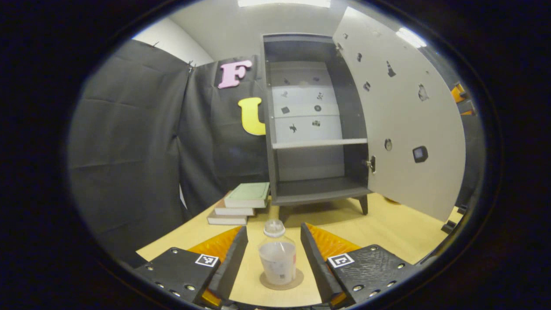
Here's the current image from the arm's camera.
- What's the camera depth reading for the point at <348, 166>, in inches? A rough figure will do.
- 27 inches
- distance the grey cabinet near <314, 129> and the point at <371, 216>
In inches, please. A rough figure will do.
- 23 inches
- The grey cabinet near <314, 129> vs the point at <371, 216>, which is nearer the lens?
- the point at <371, 216>
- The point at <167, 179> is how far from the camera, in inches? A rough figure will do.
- 31 inches
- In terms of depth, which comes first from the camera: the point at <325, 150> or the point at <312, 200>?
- the point at <312, 200>
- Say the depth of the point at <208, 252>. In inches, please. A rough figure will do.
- 3 inches
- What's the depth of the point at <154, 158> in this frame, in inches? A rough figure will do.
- 28 inches
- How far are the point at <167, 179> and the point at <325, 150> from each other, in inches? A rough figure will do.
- 44 inches
